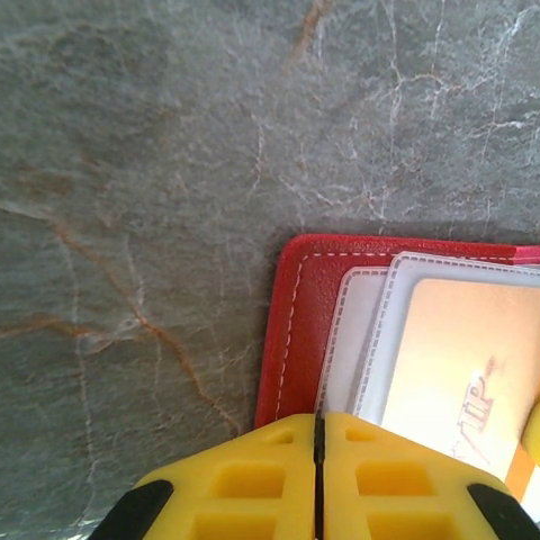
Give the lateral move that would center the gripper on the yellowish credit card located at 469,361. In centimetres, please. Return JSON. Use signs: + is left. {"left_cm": -3.5}
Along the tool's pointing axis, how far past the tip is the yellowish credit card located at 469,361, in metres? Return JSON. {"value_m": 0.016}
